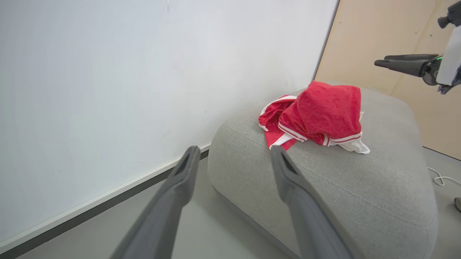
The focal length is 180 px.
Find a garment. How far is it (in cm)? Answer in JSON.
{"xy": [317, 116], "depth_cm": 37.7}
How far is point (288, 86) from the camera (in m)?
1.257
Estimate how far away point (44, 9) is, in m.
0.306
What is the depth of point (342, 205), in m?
0.340
